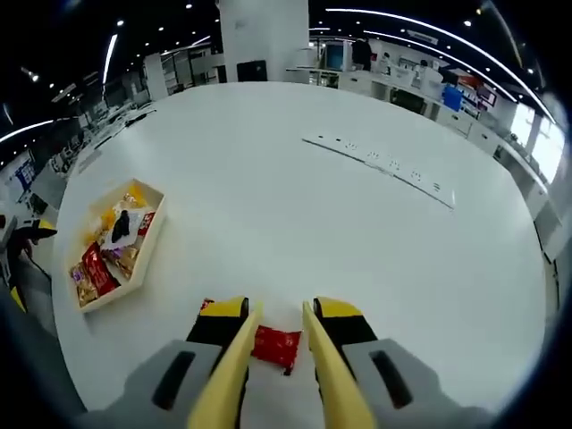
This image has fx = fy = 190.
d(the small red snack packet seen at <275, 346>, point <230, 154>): 297 millimetres.
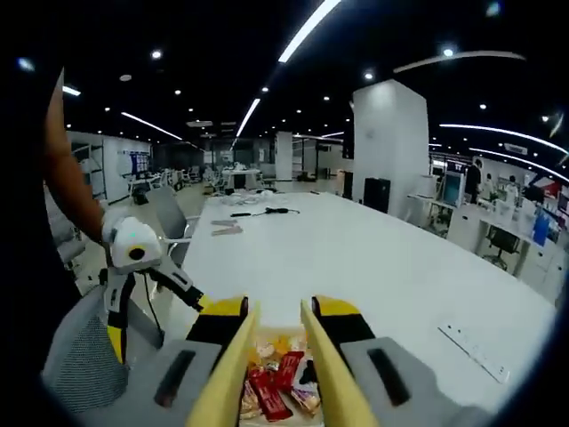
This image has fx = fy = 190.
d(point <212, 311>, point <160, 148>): 7335 millimetres.
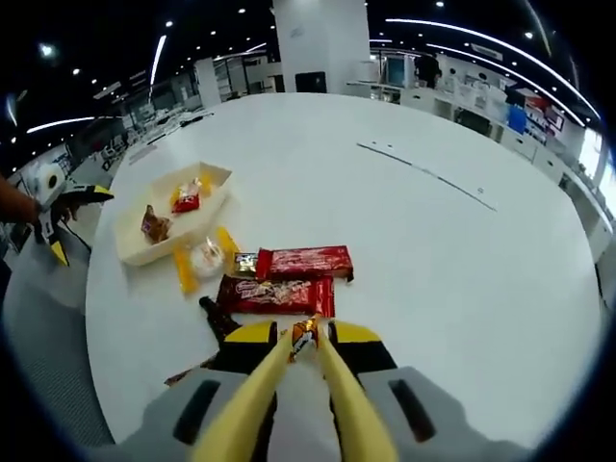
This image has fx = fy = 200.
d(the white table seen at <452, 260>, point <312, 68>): 3110 millimetres.
